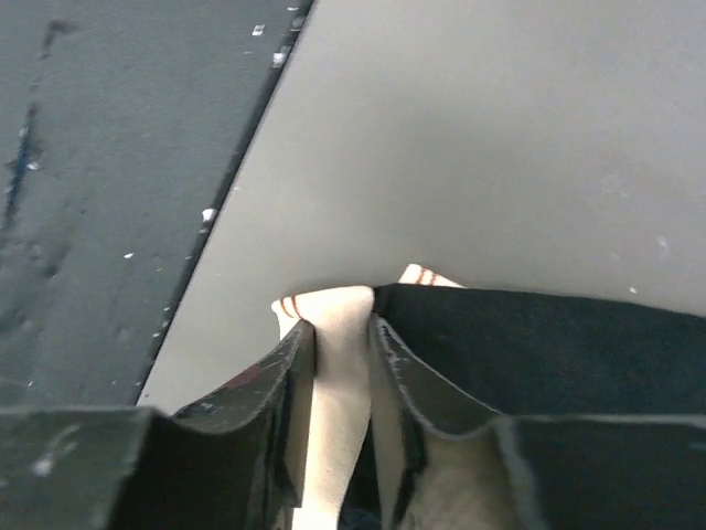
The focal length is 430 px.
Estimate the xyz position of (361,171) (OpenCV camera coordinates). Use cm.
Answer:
(0.3, -3.0, 13.5)

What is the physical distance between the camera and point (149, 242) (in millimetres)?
146

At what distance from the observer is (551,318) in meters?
0.142

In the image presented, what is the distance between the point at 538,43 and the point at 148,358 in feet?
0.550

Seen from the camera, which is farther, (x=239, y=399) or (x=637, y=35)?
(x=637, y=35)

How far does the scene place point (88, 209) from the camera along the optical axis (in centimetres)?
14.2

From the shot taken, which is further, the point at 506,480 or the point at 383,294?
the point at 383,294

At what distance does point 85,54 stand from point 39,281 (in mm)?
80

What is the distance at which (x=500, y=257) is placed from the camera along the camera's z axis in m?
0.141

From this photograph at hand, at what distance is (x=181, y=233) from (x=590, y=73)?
135mm

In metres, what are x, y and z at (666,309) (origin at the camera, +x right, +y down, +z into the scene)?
(0.104, 0.014, 0.142)

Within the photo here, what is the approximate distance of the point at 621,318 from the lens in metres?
0.140

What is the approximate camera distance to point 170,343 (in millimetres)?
161

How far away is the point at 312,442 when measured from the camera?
0.514ft

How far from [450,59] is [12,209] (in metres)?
0.148

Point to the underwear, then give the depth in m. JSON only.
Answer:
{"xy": [552, 343], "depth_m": 0.143}

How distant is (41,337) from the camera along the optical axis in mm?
161

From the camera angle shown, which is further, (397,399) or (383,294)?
(383,294)
